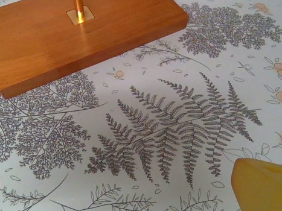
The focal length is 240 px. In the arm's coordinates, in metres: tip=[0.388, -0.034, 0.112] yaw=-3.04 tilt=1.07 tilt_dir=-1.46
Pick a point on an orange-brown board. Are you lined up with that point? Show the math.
Orange-brown board: pixel (81, 28)
Where the gripper would land, going straight down: (119, 209)
Gap right in the image ≈ -0.034 m
Gap up in the image ≈ 0.171 m
Image right, in the arm's axes = (cos(yaw), sin(yaw)) = (cos(-3.04), sin(-3.04)) = (-0.995, -0.101)
Image up, in the arm's axes = (-sin(yaw), cos(yaw)) = (0.101, -0.995)
Move = gap right × image right + gap up × image up = -0.034 × (-0.995, -0.101) + 0.171 × (0.101, -0.995) = (0.051, -0.167) m
Goal = tip + move = (0.388, -0.034) + (0.051, -0.167) = (0.439, -0.201) m
Distance to move = √(0.051² + (-0.167)²) = 0.175 m
Lined up (within 0.02 m)? 0.175 ≥ 0.02, so no
